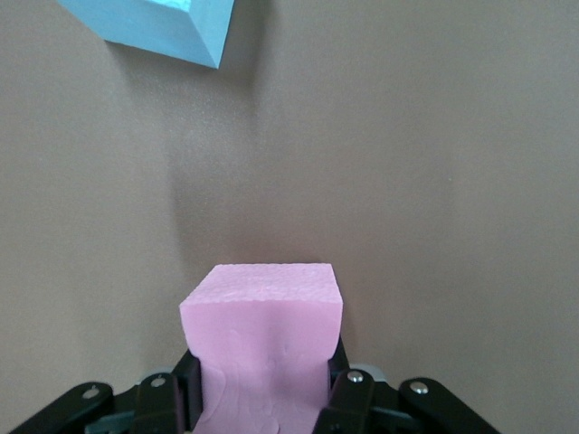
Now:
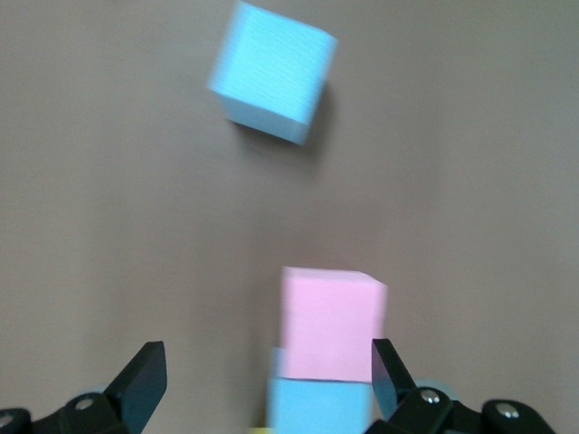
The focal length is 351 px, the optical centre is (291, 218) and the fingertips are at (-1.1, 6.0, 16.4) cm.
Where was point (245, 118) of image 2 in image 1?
[121, 32]
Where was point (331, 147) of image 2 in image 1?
[270, 69]
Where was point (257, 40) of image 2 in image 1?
out of view
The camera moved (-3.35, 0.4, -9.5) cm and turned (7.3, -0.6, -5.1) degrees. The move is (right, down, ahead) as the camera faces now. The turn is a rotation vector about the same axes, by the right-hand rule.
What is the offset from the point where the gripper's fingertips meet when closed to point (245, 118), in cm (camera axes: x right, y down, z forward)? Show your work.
Same point in image 1: (121, 32)
Lens distortion: small
Without the rotation = (121, 32) rotated by (-7.3, 0.6, 5.1) degrees = (149, 74)
Parallax in x = 149 − 245 = -96 px
Pixels from centre = 149 − 291 = -142 px
Depth = (focal length × move right − pixels from centre × move ahead) ÷ parallax = (351 × (-3.35) − (-142) × (-9.5)) ÷ (-96) = (-1175.85 − 1349) ÷ (-96) = -2524.85 ÷ (-96) = 26.3 cm
Right of the camera = (x − centre x) × depth ÷ focal length = (245 − 291) × 26.3 ÷ 351 = -3.4 cm
Down from the camera = (y − centre y) × depth ÷ focal length = (118 − 218) × 26.3 ÷ 351 = -7.5 cm
From the fingertips = (right, down, depth) − fingertips = (-3.4, -7.5, 26.3) − (-1.1, 6.0, 16.4) = (-2.3, -13.5, 9.9) cm
If I closed now, would that point be between the fingertips? no
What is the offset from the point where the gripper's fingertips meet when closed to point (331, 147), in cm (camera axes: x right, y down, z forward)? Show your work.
Same point in image 1: (270, 69)
Lens distortion: small
Without the rotation = (270, 69) rotated by (-7.3, 0.6, 5.1) degrees = (285, 118)
Parallax in x = 285 − 331 = -46 px
Pixels from centre = 285 − 291 = -6 px
Depth = (focal length × move right − pixels from centre × move ahead) ÷ parallax = (351 × (-3.35) − (-6) × (-9.5)) ÷ (-46) = (-1175.85 − 57) ÷ (-46) = -1232.85 ÷ (-46) = 26.8 cm
Right of the camera = (x − centre x) × depth ÷ focal length = (331 − 291) × 26.8 ÷ 351 = 3.1 cm
Down from the camera = (y − centre y) × depth ÷ focal length = (147 − 218) × 26.8 ÷ 351 = -5.4 cm
From the fingertips = (right, down, depth) − fingertips = (3.1, -5.4, 26.8) − (-1.1, 6.0, 16.4) = (4.2, -11.4, 10.4) cm
If I closed now, would that point be between the fingertips? no
